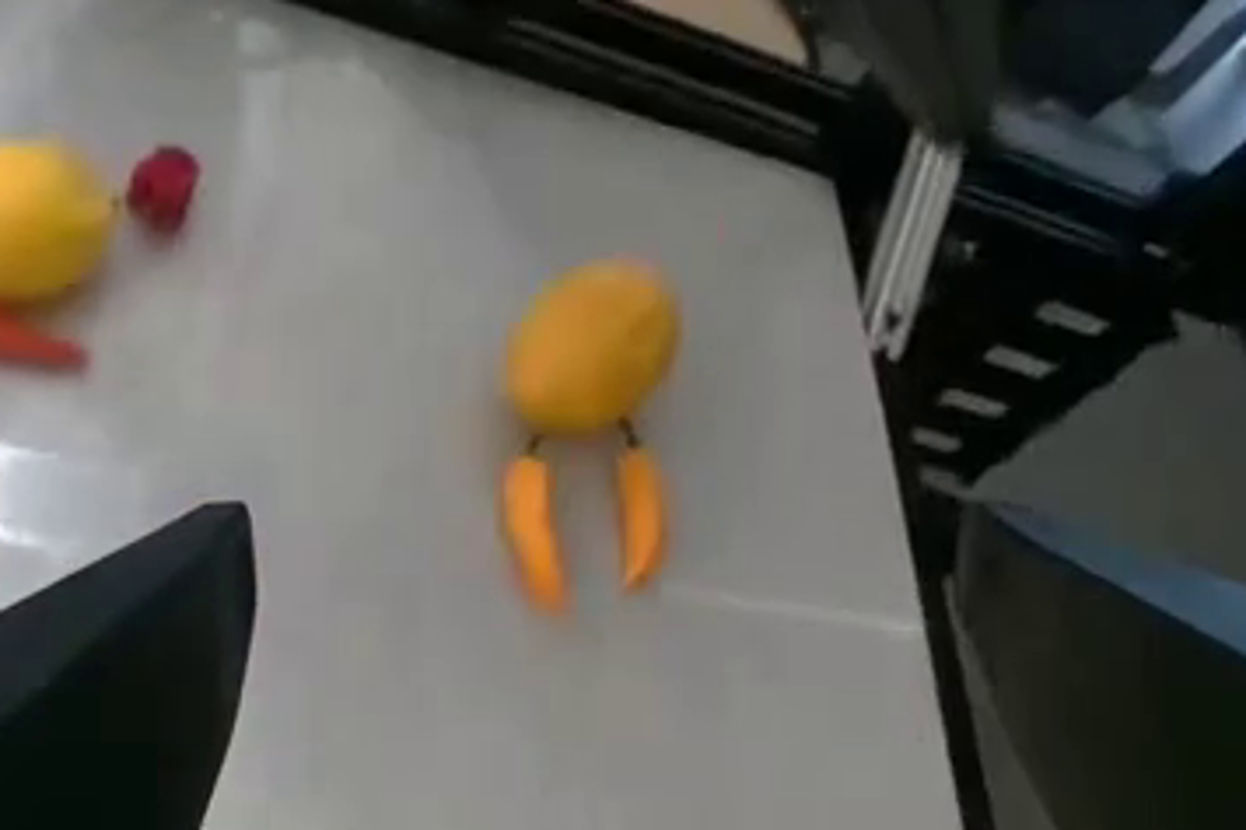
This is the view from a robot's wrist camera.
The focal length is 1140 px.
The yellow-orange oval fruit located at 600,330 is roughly seven centimetres across.
